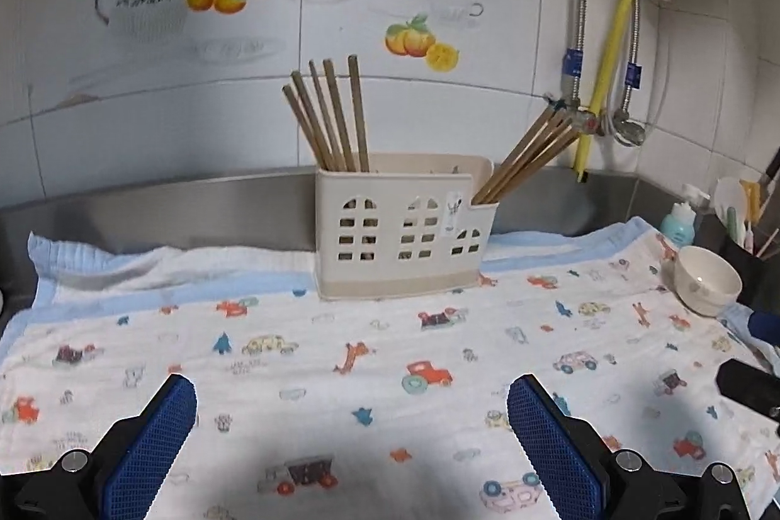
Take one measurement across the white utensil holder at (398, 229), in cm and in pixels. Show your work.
Real size: about 15.4 cm
Edge pixels: (406, 153), (406, 295)
Size in pixels = 295 - 153 = 142 px
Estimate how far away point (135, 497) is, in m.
0.066
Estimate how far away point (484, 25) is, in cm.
40.9
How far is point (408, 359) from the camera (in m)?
0.340
